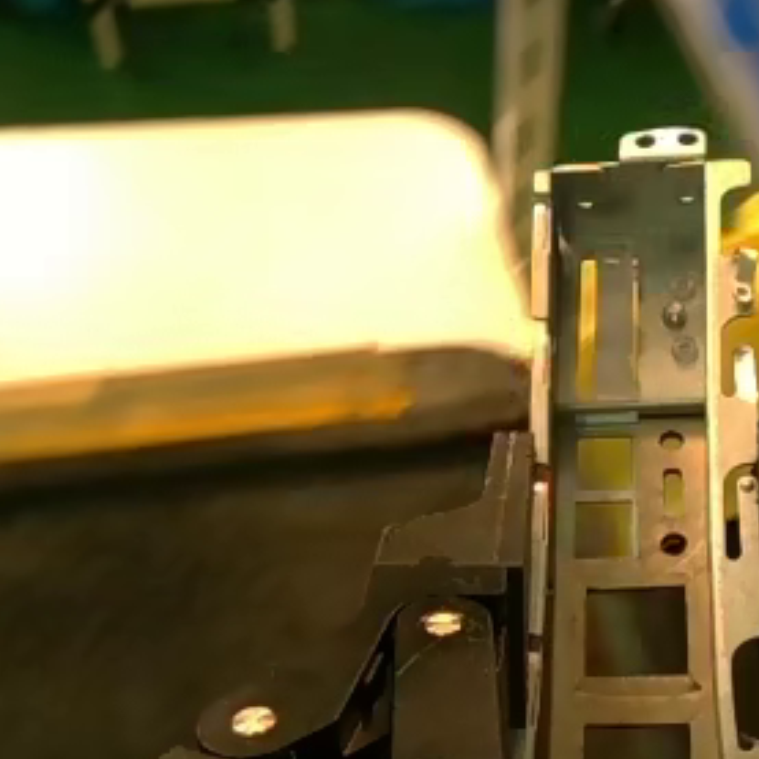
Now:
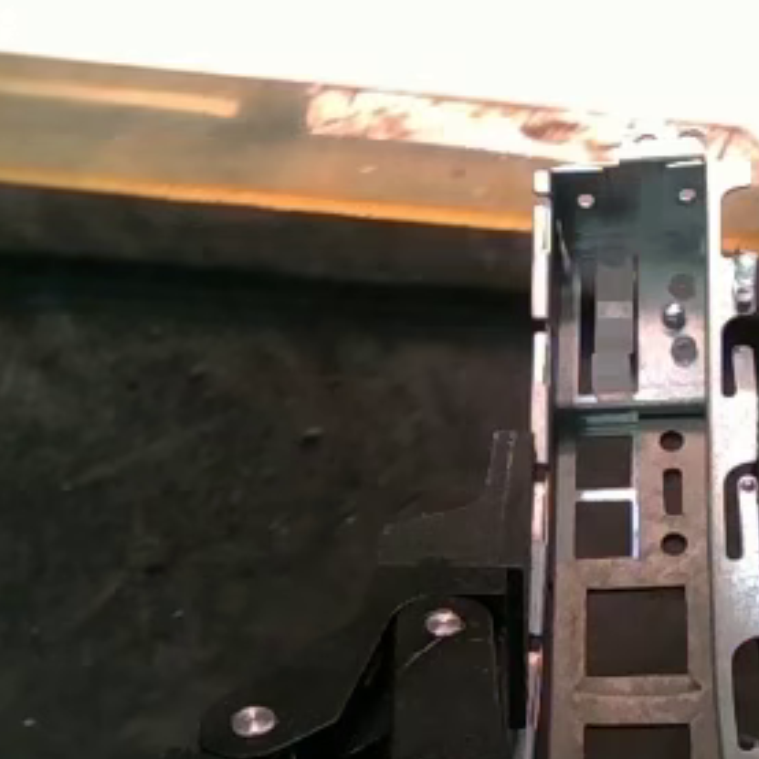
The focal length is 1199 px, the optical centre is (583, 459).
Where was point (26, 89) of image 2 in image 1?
out of view
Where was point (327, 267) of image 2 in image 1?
[164, 466]
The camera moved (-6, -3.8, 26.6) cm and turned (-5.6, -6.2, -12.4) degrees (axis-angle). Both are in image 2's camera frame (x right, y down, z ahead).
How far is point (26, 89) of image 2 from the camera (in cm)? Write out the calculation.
In image 1: out of view, so can't triangulate
Depth ~ 30.4 cm
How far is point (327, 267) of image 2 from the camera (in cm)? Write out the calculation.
In image 1: (164, 466)
Lens distortion: small
Without the rotation = (164, 466) rotated by (5.6, 6.2, 12.4) degrees = (322, 276)
Shift in y = 276 - 267 = 9 px, too small to triangulate
Depth ~ 28.4 cm
